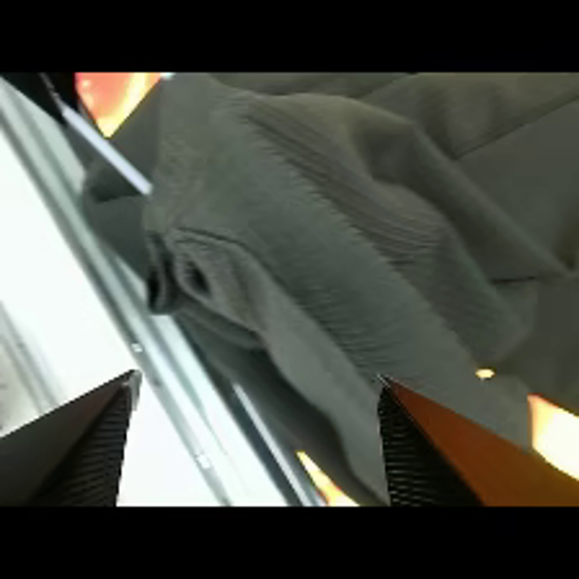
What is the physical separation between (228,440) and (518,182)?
0.958 ft

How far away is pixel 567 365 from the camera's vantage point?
0.427 m

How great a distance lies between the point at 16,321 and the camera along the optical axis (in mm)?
528

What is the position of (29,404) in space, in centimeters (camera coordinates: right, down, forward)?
(-19.5, 7.3, 52.0)

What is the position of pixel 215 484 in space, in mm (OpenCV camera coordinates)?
(-29, 133, 482)

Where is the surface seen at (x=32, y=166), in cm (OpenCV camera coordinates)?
(-19.7, -13.9, 53.3)

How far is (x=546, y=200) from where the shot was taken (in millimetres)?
429

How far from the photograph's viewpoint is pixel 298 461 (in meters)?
0.460

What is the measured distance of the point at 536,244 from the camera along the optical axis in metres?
0.420

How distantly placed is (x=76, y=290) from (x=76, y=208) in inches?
2.89

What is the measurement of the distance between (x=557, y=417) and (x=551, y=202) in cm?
15.4

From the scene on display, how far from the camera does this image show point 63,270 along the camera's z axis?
522 millimetres

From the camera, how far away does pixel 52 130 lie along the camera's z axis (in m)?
0.527

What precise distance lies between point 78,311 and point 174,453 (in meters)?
0.149

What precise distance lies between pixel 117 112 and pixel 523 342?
377mm

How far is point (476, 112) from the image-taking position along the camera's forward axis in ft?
1.423

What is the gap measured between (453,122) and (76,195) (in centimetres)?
31.7

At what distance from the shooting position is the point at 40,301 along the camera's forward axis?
525 millimetres
